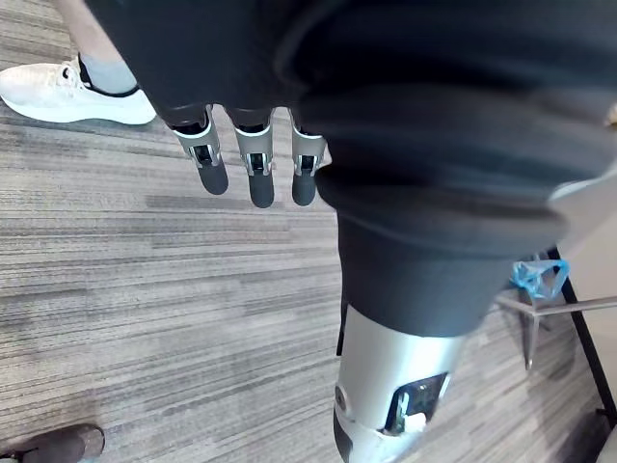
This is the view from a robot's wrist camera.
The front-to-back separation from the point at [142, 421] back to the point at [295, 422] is 11.7 cm.
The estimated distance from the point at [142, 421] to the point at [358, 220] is 58.9 cm.
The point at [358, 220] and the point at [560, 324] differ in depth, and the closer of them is the point at [358, 220].
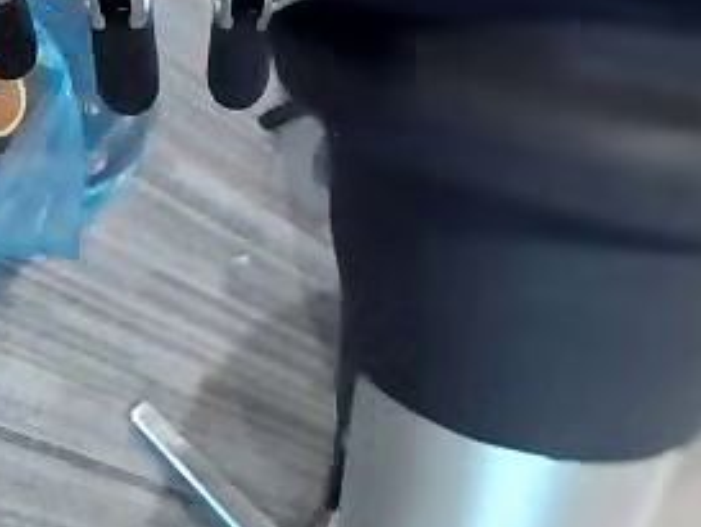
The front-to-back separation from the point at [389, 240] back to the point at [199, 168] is 72.8 cm.
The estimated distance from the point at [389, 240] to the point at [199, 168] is 75.2 cm.
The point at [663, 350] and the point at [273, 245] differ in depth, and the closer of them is the point at [663, 350].
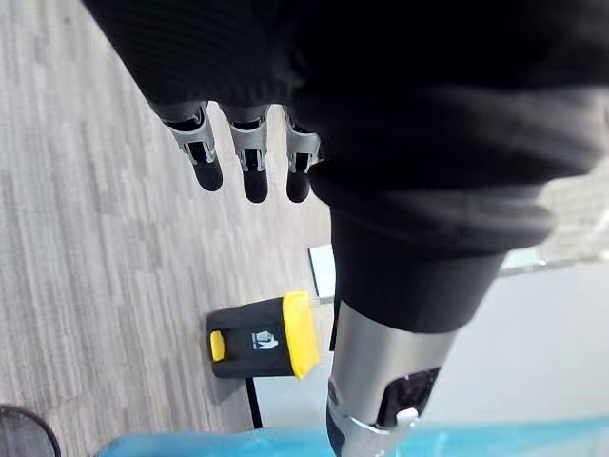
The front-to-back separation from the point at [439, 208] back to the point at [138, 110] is 88.7 cm.
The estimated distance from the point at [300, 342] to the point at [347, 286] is 129.8 cm.
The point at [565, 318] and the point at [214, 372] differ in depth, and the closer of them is the point at [214, 372].
